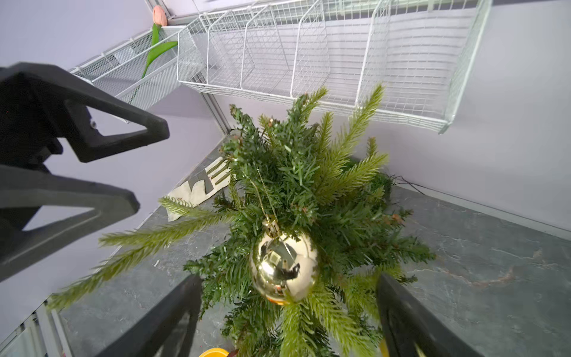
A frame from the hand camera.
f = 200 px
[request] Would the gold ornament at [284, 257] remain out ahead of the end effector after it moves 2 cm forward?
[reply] Yes.
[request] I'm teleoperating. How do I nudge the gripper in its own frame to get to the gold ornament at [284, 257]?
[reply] Left: 0.3 cm, down: 2.6 cm, forward: 4.1 cm.
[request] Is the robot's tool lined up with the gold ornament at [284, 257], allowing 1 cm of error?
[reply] No.
